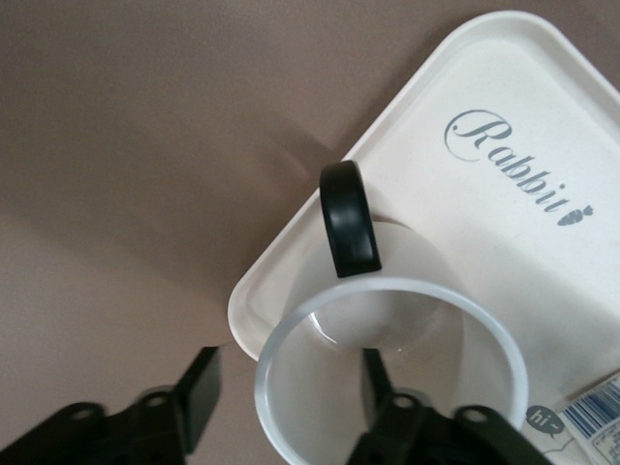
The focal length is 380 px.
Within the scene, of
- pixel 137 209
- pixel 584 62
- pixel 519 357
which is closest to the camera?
pixel 519 357

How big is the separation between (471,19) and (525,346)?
17.8cm

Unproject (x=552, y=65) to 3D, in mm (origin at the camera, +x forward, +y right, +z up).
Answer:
(171, 110, 79)

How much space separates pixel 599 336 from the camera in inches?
8.35

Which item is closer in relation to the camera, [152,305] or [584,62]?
[584,62]

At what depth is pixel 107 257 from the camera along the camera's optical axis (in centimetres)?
22.3

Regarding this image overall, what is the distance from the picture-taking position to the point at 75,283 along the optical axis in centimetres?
23.0

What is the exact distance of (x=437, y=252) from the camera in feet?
0.652

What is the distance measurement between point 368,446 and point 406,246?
9.4 centimetres

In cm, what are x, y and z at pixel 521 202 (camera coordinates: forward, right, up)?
(19.3, 10.8, 1.7)

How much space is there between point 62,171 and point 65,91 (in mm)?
43

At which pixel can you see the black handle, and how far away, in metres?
(349,218), 0.128 metres

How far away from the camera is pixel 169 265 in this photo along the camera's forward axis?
0.222m

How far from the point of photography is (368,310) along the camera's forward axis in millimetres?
216

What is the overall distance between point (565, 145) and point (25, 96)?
278 mm

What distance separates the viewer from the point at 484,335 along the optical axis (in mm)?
148

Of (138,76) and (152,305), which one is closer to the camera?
(138,76)

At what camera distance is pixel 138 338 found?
239 mm
